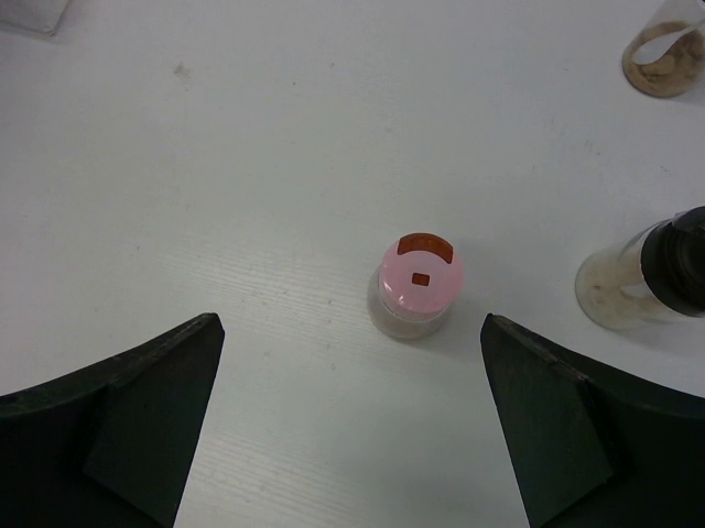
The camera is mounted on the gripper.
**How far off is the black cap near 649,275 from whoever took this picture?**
~250 mm.

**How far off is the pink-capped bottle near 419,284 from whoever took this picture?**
~239 mm.

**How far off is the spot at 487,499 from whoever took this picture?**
~308 mm.

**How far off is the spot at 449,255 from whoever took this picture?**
~241 mm.

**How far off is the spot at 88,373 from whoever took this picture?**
~92 mm.

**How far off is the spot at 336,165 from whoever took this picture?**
~372 mm.

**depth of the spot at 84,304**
~353 mm.

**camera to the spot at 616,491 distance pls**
~72 mm.

